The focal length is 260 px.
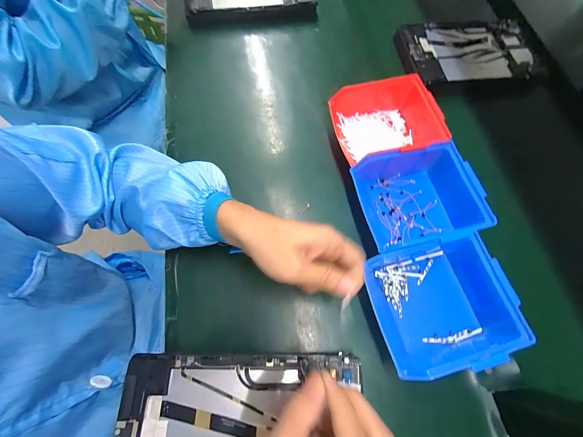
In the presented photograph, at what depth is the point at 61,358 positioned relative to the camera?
234mm

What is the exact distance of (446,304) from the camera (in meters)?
0.327

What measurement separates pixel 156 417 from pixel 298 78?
0.498 meters

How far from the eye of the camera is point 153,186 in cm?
29.0

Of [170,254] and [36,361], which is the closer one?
[36,361]

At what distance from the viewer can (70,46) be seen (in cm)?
40.1

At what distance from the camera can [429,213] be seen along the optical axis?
1.199ft

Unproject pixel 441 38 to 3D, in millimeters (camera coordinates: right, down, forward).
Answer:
(280, -336, 485)

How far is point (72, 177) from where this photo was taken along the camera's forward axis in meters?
0.277

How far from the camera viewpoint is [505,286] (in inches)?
10.70

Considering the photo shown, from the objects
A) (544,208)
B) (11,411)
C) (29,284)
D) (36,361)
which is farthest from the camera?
(544,208)

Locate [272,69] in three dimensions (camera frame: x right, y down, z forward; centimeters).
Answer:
(-3.4, -26.4, 46.0)

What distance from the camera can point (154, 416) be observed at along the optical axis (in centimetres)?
25.3

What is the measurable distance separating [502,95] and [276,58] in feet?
1.355

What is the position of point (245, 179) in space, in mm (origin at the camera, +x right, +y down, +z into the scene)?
(-74, -62, 417)

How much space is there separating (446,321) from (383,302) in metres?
0.079

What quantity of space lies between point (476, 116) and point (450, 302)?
0.364 m

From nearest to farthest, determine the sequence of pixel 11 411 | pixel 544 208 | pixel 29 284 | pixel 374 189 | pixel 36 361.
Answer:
pixel 11 411, pixel 36 361, pixel 29 284, pixel 374 189, pixel 544 208

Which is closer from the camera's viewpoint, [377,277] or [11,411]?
[11,411]

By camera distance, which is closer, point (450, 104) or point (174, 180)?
point (174, 180)

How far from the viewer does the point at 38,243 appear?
9.46 inches

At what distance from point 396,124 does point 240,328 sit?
15.25 inches

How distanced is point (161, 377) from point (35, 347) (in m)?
0.107
